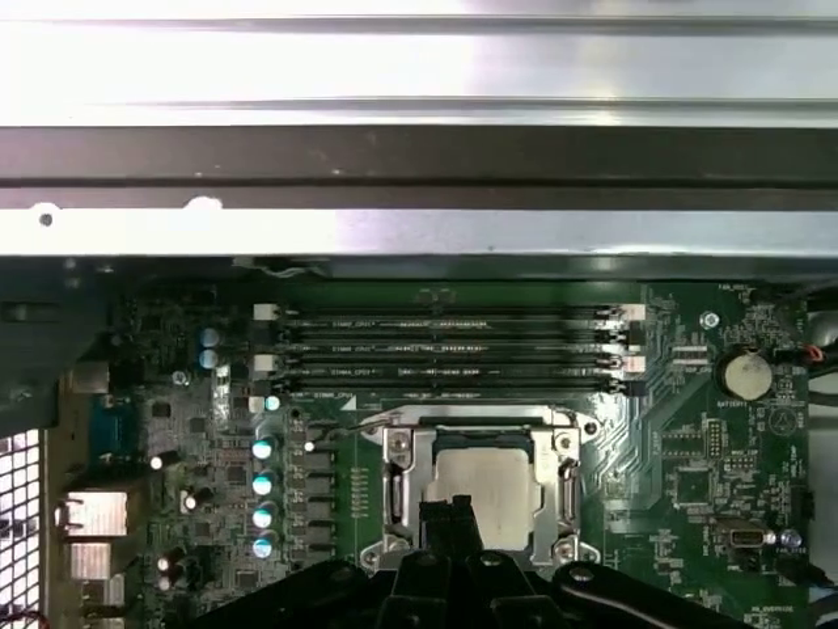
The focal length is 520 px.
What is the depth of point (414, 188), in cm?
7.4
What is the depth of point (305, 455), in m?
0.216
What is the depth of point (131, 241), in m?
0.075
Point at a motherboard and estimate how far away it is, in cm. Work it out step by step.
Pixel: (618, 422)
Edges: (93, 452), (807, 453)
Apparent size = sqrt((807 - 93)^2 + (453 - 452)^2) = 714 px
True size ≈ 30.3 cm
Distance = focal length * true size / apparent size = 520 * 30.3 / 714 = 22.1 cm
